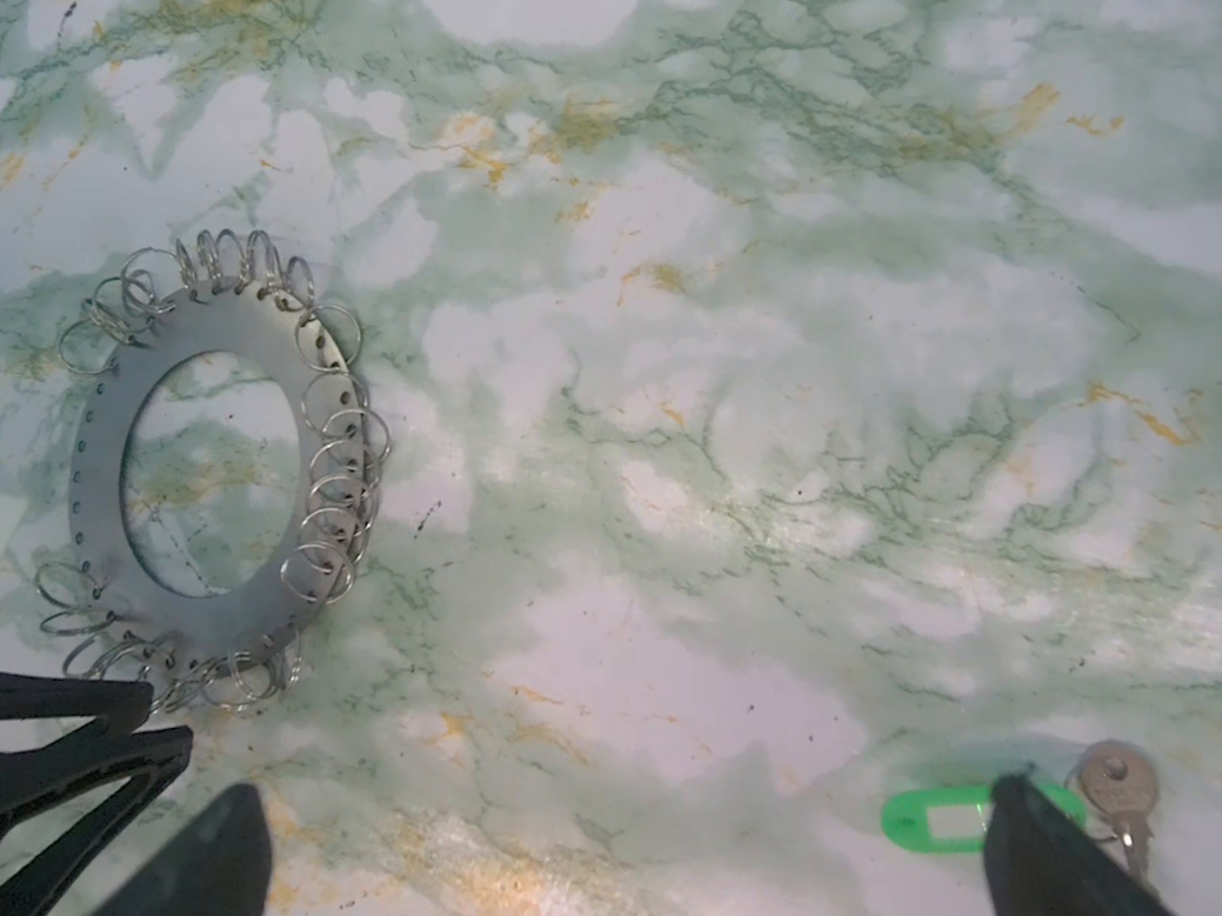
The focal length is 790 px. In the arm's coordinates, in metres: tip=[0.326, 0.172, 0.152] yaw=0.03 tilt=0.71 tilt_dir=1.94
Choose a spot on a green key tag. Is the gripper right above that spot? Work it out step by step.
Green key tag: pixel (933, 822)
Spot straight below the gripper: (745, 667)
Gap right in the picture ≈ 0.047 m
Gap up in the picture ≈ -0.033 m
Picture right, in the arm's axes = (cos(yaw), sin(yaw)) = (cos(0.03), sin(0.03)) = (1.000, 0.030)
Picture up, in the arm's axes = (-sin(yaw), cos(yaw)) = (-0.030, 1.000)
Move = gap right × picture right + gap up × picture up = 0.047 × (1.000, 0.030) + (-0.033) × (-0.030, 1.000) = (0.048, -0.032) m
New position = tip + move = (0.326, 0.172) + (0.048, -0.032) = (0.374, 0.140) m
Distance to move = √(0.048² + (-0.032)²) = 0.058 m
Lined up (within 0.02 m)? 0.058 ≥ 0.02, so no
